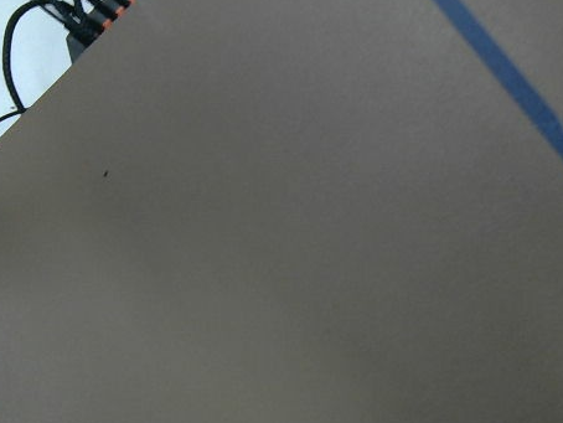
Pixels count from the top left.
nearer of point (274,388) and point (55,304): point (274,388)
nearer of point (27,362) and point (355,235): point (355,235)
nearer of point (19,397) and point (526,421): point (526,421)
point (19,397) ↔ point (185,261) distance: 14.8 centimetres
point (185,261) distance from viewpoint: 33.5 centimetres
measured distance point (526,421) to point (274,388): 12.6 centimetres
